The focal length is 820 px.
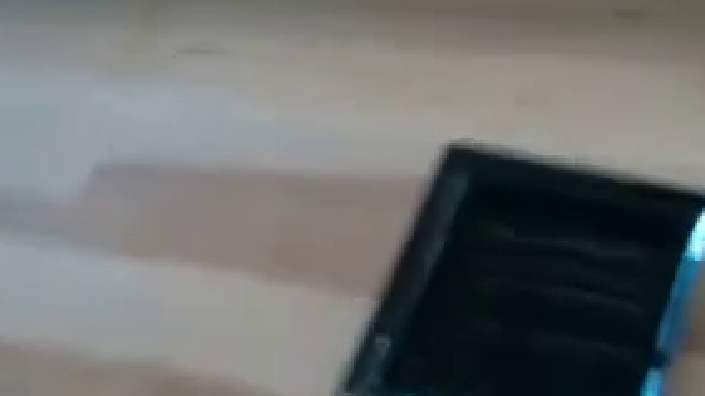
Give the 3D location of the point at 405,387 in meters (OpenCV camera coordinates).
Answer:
(0.011, 0.040, 0.173)

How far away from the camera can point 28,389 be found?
0.740ft

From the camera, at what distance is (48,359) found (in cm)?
22.8

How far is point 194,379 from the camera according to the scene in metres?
0.206

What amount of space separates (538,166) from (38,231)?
0.480ft

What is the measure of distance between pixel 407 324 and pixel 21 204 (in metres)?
0.135

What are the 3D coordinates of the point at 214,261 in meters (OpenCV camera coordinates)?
(-0.034, 0.017, 0.222)

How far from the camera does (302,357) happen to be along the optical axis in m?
0.197

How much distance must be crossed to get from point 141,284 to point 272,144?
50 millimetres

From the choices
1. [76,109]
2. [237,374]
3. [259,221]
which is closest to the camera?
[237,374]

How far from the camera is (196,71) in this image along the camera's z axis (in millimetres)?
259

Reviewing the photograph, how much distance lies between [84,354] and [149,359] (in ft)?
0.065

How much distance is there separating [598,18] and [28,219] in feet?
0.552

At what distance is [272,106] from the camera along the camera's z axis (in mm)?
240

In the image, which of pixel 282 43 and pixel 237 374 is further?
pixel 282 43

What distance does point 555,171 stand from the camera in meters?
0.179

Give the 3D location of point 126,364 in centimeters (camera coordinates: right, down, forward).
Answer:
(-5.5, 4.2, 21.7)

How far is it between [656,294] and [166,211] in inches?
5.32

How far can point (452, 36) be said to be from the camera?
227 mm

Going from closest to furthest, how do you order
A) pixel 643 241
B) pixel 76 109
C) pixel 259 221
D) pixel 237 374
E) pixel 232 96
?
pixel 643 241
pixel 237 374
pixel 259 221
pixel 232 96
pixel 76 109

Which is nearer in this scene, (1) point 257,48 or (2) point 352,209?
(2) point 352,209

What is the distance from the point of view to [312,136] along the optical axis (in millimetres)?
229

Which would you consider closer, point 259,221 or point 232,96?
point 259,221
